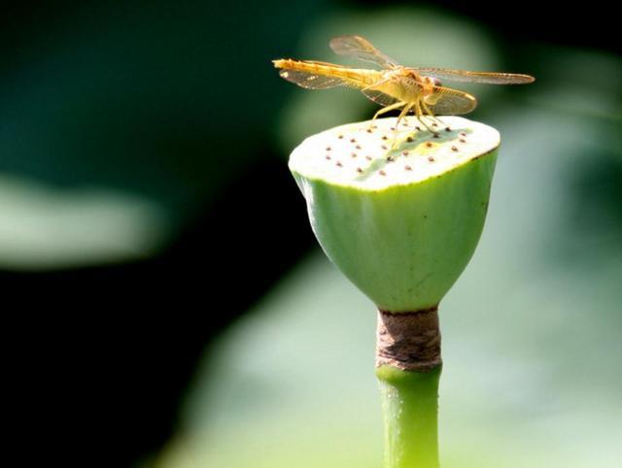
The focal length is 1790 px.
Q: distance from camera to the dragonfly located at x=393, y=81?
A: 44.6 cm.
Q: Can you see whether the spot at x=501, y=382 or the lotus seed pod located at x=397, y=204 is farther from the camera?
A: The spot at x=501, y=382.
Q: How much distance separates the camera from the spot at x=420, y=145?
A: 39.1 cm.
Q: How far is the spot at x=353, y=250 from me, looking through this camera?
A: 37.7 cm.
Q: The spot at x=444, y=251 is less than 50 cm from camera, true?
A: Yes.
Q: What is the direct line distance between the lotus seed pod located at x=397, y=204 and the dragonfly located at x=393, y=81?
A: 8.3 cm.
